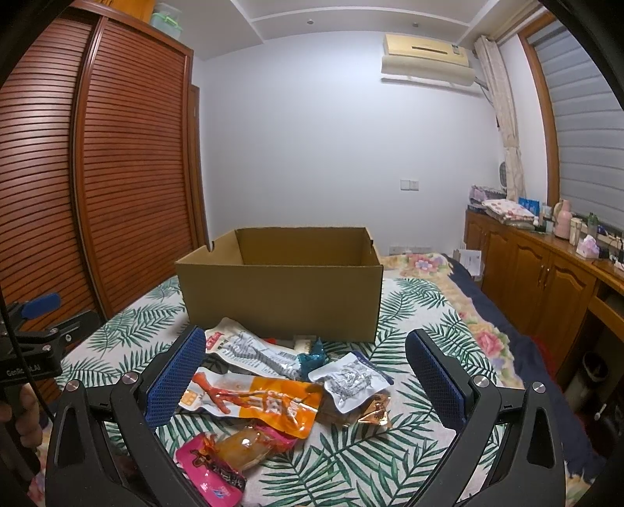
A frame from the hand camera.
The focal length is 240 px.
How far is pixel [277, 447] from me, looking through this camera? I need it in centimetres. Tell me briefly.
About 16.4 centimetres from the camera.
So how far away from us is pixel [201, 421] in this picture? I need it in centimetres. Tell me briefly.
20.4 centimetres, roughly.
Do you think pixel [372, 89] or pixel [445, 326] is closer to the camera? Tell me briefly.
Pixel [445, 326] is nearer.
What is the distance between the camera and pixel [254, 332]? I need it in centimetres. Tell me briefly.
35.8 centimetres, roughly.
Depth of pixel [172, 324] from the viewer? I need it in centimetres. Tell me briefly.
38.9 centimetres, roughly.
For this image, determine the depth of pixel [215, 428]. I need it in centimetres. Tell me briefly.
Pixel [215, 428] sits about 19.7 centimetres away.
